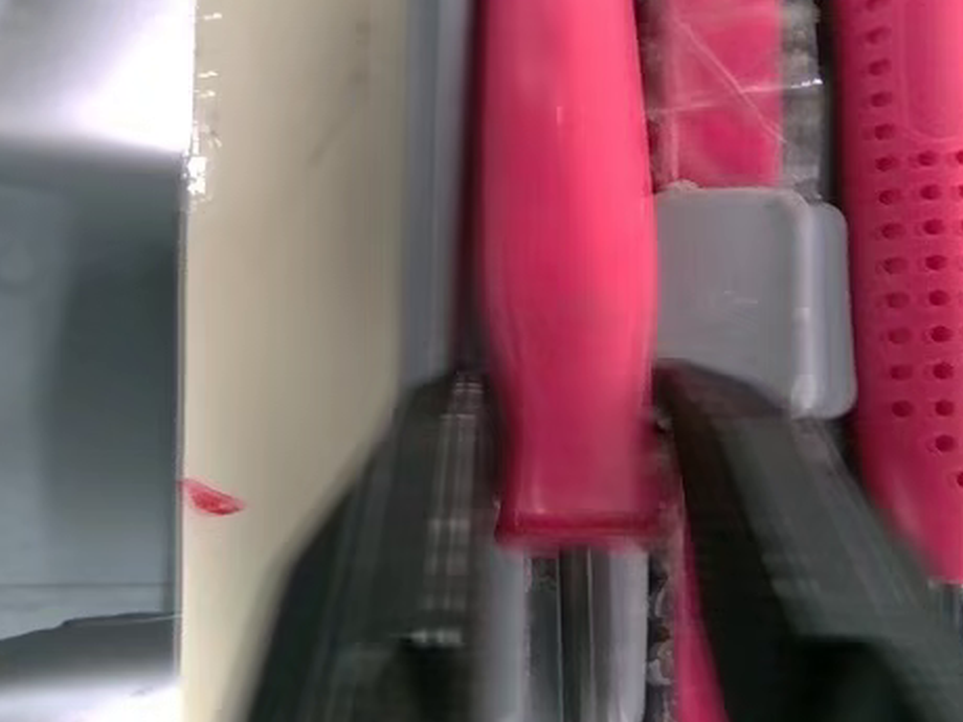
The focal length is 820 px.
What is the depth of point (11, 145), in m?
0.224
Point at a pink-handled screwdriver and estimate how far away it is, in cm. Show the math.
Location: (560, 197)
Edge pixels: (493, 377), (647, 377)
Size in the image = 647 - 493 = 154 px
Actual size ≈ 1.8 cm
Distance from the camera = focal length * actual size / size in the image = 820 * 1.8 / 154 = 9.6 cm
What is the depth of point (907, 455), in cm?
9.7
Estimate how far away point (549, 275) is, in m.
0.093
